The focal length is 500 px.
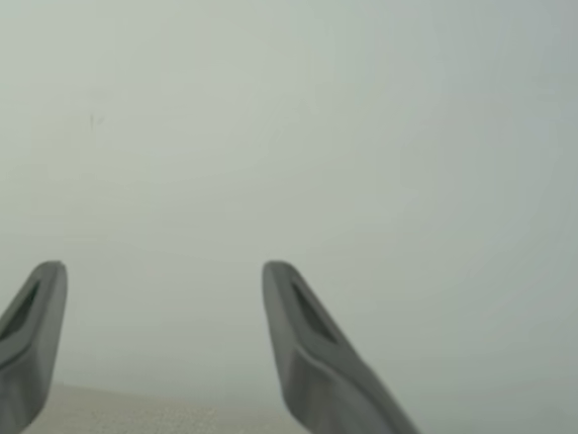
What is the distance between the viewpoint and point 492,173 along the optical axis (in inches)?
20.18

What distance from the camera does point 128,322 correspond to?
0.60 metres

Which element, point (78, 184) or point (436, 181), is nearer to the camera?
point (436, 181)

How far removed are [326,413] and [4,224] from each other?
2.157 feet

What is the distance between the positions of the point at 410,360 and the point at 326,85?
297 mm

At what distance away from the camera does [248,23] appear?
0.52 m

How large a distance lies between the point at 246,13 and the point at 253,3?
0.45 inches

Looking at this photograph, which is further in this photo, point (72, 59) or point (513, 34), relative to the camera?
point (72, 59)

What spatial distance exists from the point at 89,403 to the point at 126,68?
366 mm

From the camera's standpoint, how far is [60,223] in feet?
1.94

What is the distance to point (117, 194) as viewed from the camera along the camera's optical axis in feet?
1.88

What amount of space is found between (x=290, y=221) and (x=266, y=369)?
179 millimetres

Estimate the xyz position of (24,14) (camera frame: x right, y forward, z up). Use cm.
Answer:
(-31.4, 54.9, 24.9)

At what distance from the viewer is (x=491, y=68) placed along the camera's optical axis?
1.632 ft

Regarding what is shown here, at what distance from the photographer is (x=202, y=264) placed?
57.0 centimetres

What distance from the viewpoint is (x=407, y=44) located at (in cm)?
50.3

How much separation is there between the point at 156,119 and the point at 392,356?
14.40 inches

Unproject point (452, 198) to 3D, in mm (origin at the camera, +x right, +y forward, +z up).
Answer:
(150, 521, 16)

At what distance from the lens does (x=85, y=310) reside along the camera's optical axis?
608 millimetres

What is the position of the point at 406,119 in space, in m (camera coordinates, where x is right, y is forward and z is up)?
(0.107, 0.514, 0.091)
